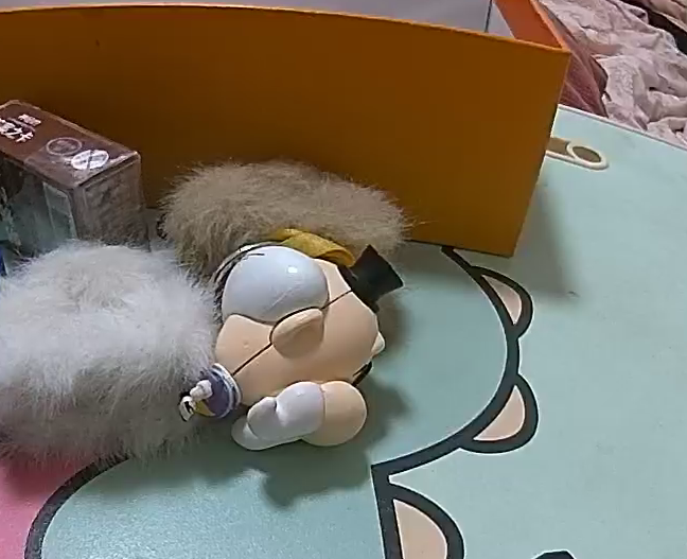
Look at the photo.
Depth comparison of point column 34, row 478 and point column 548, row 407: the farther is point column 548, row 407.
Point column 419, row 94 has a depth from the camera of one hundred fifty-nine millimetres.
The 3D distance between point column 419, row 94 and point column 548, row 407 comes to eighty-two millimetres.
